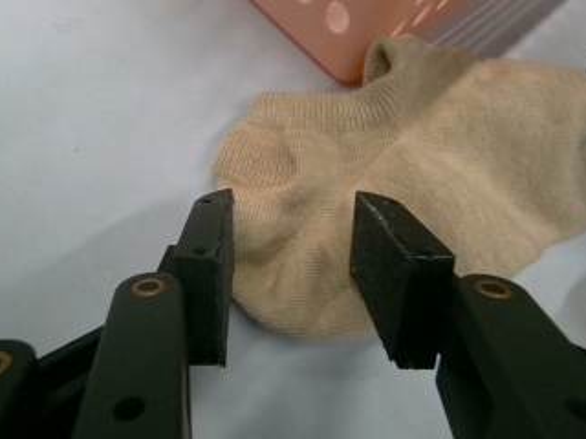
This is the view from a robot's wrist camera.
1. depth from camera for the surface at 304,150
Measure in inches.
4.2 in
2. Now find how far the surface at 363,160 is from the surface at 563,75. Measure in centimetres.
7.4 cm
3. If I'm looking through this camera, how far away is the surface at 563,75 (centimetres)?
13.4 cm
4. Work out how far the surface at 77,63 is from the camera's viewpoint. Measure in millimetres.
118 mm
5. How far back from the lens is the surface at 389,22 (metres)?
0.118 m
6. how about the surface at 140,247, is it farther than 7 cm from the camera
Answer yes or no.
Yes
